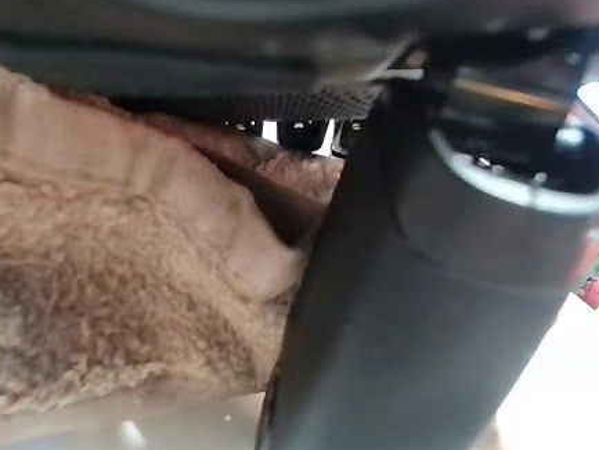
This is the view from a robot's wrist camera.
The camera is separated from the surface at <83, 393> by 9.7cm.
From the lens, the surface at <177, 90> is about 6.7cm away.
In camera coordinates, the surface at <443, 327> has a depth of 6.6cm.
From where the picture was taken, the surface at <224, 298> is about 9.2cm away.
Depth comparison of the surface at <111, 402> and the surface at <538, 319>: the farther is the surface at <111, 402>.
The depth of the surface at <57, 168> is 8.3cm.
